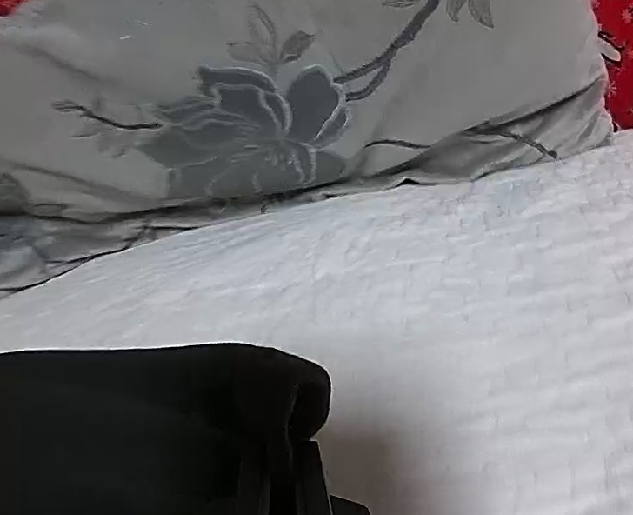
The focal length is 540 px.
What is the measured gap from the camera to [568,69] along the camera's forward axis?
33.8cm

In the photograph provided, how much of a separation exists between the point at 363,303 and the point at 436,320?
4.9 centimetres

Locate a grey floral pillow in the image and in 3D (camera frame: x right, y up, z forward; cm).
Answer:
[261,67], at (-3.6, 13.1, 35.0)

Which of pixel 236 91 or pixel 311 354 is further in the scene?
pixel 236 91

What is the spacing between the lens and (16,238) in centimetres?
47.6

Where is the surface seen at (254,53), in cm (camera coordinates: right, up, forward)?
(-4.0, 13.9, 34.5)

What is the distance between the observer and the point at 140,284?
0.411m

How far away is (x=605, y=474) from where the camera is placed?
204 mm

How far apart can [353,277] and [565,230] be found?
0.145 m

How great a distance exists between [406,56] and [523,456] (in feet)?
0.831

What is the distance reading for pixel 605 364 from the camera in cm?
24.6

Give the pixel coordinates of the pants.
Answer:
(87, 441)

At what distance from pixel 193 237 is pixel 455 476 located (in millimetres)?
304

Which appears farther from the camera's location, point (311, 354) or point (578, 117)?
point (578, 117)

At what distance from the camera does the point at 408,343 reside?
29.5cm

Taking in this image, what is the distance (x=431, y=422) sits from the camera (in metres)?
0.254

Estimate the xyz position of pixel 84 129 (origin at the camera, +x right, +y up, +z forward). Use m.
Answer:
(-0.177, 0.103, 0.381)

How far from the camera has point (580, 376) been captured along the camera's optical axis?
245 mm

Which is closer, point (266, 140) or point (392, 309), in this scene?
point (392, 309)
